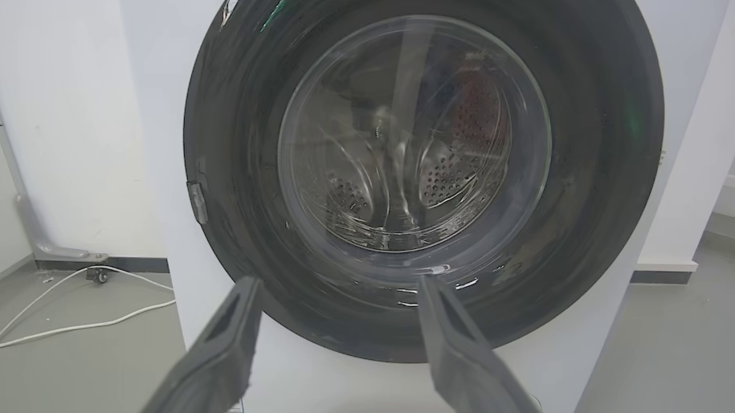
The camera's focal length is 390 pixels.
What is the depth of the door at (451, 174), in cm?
40.7
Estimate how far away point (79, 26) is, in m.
0.900
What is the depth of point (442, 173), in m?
0.504
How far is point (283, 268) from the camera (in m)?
0.481
